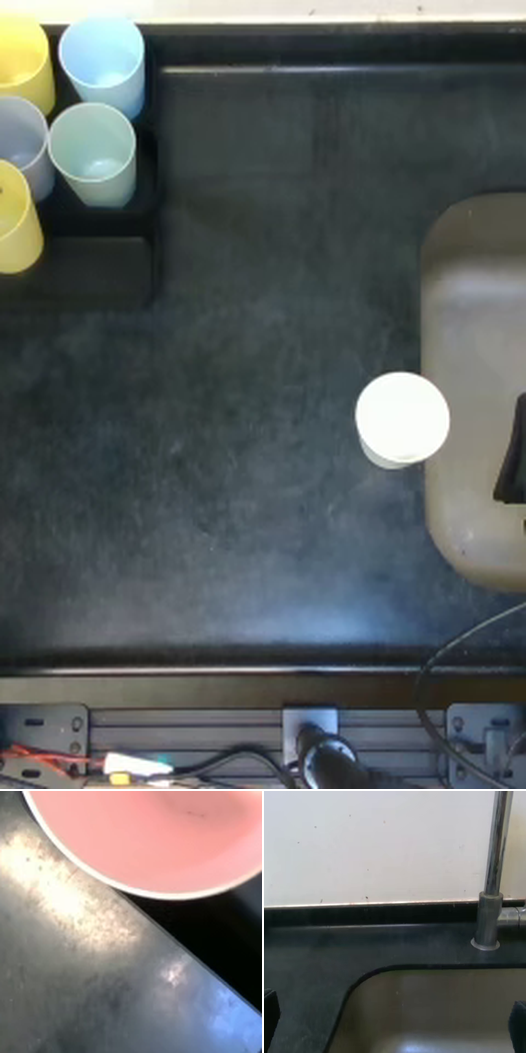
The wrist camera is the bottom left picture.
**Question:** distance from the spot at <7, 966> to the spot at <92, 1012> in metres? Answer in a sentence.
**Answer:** From the spot at <7, 966> to the spot at <92, 1012> it is 0.042 m.

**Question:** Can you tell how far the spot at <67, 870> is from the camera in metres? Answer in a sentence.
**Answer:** The spot at <67, 870> appears at a camera distance of 0.232 m.

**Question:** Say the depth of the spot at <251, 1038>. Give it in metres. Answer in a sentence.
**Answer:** The photo places the spot at <251, 1038> at a depth of 0.233 m.

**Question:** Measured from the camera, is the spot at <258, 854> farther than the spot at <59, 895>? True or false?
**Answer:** False

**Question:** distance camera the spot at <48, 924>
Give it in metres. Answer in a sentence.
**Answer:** The spot at <48, 924> lies at roughly 0.239 m from the camera.

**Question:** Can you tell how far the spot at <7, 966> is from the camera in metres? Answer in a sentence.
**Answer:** The distance from the camera to the spot at <7, 966> is 0.246 m.

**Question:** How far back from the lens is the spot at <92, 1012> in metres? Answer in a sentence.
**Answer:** In this image, the depth of the spot at <92, 1012> is roughly 0.244 m.

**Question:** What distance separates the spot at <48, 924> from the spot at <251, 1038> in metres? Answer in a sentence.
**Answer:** As the crow flies, the spot at <48, 924> to the spot at <251, 1038> is 0.104 m.

